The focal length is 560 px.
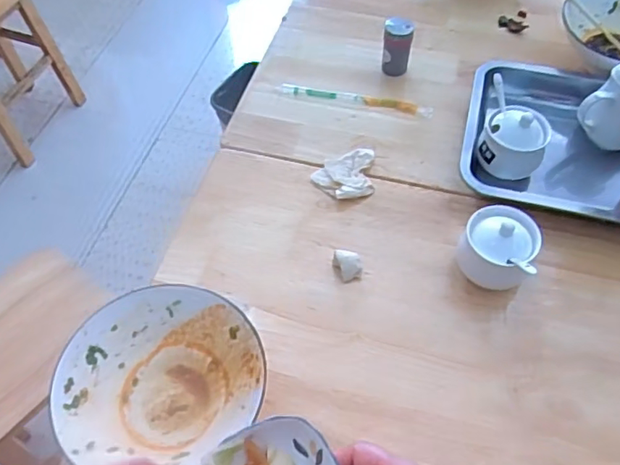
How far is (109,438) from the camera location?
54.6 cm

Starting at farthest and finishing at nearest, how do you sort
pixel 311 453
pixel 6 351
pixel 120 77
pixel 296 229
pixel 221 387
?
1. pixel 120 77
2. pixel 6 351
3. pixel 296 229
4. pixel 221 387
5. pixel 311 453

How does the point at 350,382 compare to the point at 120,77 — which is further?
the point at 120,77

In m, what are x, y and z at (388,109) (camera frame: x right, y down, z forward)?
(0.121, -0.189, 0.868)

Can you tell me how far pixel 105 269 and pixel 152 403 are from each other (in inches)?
42.80

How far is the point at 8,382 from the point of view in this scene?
987 millimetres

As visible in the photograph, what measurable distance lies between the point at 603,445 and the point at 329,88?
615 millimetres

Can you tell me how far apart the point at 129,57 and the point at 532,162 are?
2.352 meters

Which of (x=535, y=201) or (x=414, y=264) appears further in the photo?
(x=535, y=201)

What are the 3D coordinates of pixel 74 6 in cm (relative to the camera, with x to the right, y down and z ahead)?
(-101.5, -97.4, 243.1)

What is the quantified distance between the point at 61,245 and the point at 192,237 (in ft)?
3.649

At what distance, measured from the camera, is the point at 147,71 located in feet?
8.976

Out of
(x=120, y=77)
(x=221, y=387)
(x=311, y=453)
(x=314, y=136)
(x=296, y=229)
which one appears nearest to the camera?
(x=311, y=453)

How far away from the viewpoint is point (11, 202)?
176.1 cm

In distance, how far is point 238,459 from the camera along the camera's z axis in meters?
0.393

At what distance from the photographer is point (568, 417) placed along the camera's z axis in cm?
59.7

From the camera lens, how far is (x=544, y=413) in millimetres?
599

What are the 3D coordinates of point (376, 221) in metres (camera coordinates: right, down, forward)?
(0.089, -0.014, 0.747)

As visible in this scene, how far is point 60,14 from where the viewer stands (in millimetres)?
2385

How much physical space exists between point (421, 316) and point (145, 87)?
245.0 cm

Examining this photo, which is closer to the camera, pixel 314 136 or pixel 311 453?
pixel 311 453

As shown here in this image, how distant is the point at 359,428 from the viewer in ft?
1.911

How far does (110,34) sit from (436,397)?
2.398 m
